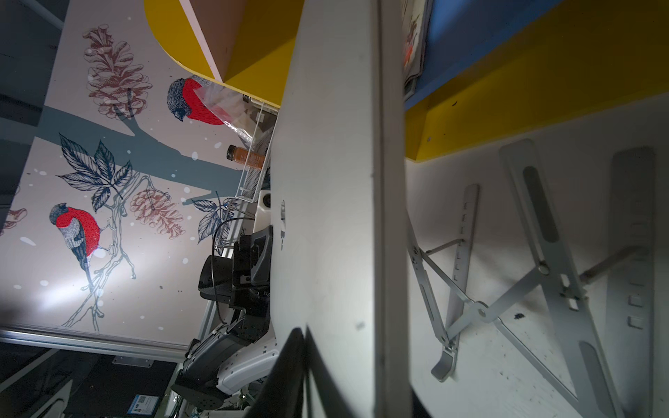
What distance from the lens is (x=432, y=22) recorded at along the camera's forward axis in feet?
0.93

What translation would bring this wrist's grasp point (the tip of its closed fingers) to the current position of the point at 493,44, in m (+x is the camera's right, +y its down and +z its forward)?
(0.122, -0.168, 0.086)

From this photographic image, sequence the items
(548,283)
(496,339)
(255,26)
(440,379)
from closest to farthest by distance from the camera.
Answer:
(548,283) < (496,339) < (440,379) < (255,26)

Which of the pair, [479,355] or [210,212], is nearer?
[479,355]

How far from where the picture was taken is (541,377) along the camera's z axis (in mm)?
213

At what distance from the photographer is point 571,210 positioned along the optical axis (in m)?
0.23

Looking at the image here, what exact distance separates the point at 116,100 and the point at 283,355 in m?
0.94

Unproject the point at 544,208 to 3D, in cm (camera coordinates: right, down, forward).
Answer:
(13.4, 0.1, 15.0)

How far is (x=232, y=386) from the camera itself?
19.48 inches

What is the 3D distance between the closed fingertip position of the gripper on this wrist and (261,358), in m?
0.49

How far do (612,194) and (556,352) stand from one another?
13.7cm

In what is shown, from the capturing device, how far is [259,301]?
1.358ft

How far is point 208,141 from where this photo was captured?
750 mm

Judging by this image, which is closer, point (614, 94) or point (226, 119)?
point (614, 94)

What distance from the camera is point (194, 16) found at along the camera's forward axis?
0.832 ft

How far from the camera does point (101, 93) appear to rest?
678 mm

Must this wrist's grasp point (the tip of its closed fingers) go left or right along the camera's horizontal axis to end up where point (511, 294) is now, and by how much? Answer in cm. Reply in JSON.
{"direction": "right", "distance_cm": 14.6}

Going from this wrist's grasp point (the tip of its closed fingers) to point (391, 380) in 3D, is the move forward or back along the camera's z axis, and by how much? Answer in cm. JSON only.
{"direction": "back", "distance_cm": 4.8}

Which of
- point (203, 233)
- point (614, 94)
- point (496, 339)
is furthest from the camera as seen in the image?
point (203, 233)

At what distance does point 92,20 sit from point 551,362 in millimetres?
1165

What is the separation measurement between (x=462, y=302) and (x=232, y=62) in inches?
19.64

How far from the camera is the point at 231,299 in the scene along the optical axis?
15.77 inches

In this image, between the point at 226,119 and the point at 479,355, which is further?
the point at 226,119

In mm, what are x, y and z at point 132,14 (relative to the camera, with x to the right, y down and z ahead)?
(-590, -521, 681)

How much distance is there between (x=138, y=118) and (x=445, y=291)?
910 mm

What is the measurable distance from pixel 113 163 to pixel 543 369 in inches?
39.76

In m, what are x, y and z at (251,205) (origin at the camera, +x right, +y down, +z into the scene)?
(-0.271, -0.003, 0.754)
